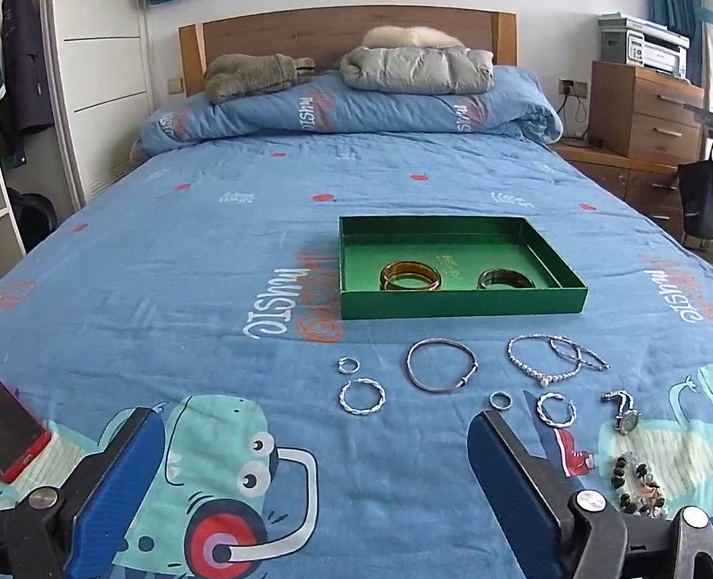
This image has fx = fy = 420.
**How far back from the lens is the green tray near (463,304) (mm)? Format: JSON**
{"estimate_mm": 451}

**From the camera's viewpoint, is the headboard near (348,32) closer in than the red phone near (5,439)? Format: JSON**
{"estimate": false}

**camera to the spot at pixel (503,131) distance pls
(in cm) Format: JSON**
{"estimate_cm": 139.2}

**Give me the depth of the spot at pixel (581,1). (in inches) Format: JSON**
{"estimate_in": 58.4}

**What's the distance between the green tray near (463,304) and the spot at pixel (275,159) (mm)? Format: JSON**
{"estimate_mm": 826}

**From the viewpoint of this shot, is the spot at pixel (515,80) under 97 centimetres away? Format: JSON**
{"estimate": false}

